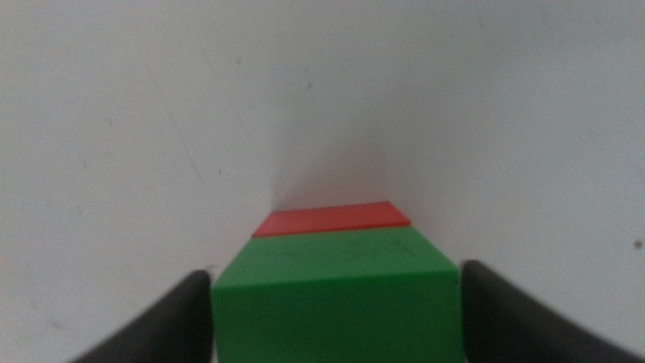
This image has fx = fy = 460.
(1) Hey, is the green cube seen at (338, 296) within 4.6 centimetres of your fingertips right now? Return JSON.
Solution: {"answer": true}
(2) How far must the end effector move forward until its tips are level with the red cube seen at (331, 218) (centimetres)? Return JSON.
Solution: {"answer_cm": 5.6}
